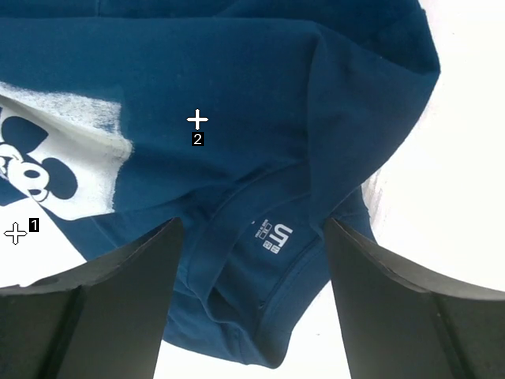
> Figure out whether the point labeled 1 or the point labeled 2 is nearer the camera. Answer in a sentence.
From the camera's viewpoint, the closer of the point labeled 2 and the point labeled 1 is the point labeled 2.
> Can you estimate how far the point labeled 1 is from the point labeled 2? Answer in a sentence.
distance from the point labeled 2 to the point labeled 1 is roughly 21.3 cm
